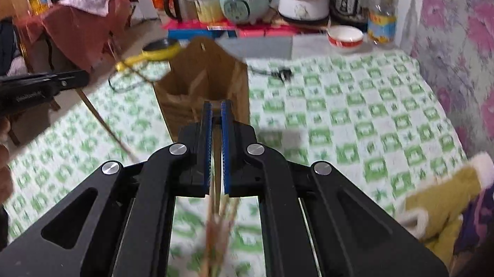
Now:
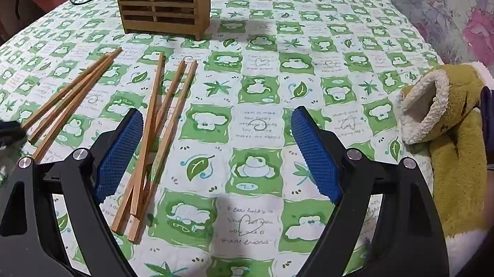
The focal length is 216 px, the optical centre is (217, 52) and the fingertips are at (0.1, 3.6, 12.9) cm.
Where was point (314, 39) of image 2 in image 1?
[341, 148]
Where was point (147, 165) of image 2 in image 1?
[210, 266]
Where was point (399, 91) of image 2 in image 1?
[404, 196]
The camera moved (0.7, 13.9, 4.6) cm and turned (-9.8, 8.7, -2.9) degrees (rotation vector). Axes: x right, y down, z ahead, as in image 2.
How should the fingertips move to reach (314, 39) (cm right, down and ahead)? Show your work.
In image 1: (341, 148)
Lens distortion: too large to triangulate
Depth ≈ 30.4 cm
Right of the camera ≈ 14.8 cm
Down from the camera ≈ -2.0 cm
From the fingertips = (right, down, depth) - fingertips = (14.8, -2.0, 30.4) - (0.1, 3.6, 12.9) = (14.7, -5.6, 17.5) cm
Would closing now pinch that exact spot? no
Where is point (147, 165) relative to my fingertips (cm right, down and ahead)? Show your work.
In image 1: (210, 266)
Lens distortion: too large to triangulate
Depth ≈ 15.7 cm
Right of the camera ≈ -5.8 cm
Down from the camera ≈ 9.5 cm
From the fingertips = (right, down, depth) - fingertips = (-5.8, 9.5, 15.7) - (0.1, 3.6, 12.9) = (-5.9, 5.9, 2.8) cm
Would closing now pinch that exact spot? no
